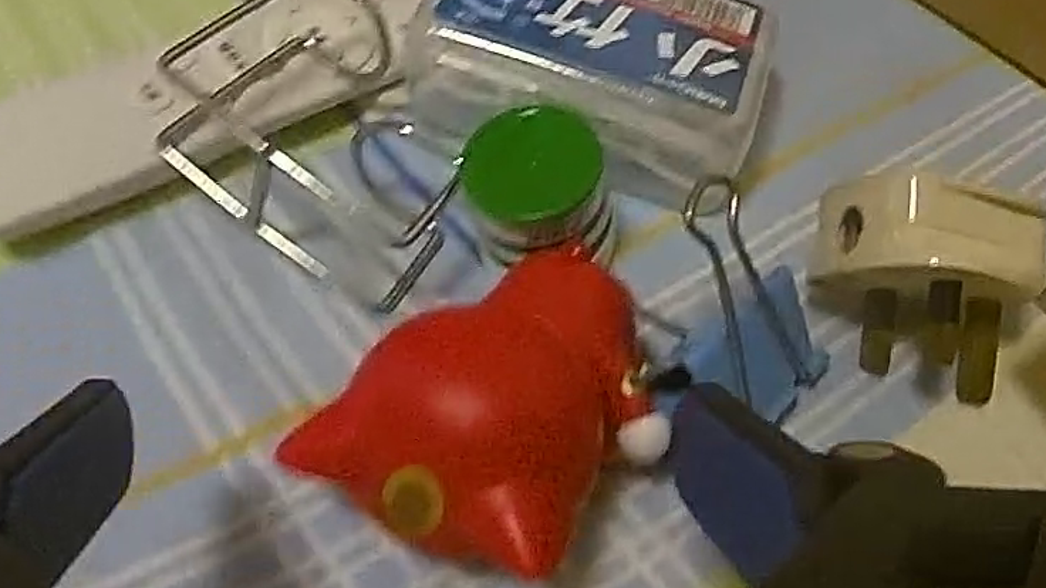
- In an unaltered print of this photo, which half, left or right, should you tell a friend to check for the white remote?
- left
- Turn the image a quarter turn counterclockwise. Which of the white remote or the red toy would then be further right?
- the red toy
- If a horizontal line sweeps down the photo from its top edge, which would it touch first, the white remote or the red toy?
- the white remote
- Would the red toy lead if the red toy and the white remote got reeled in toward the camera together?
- yes
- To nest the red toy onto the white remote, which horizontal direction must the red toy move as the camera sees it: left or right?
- left
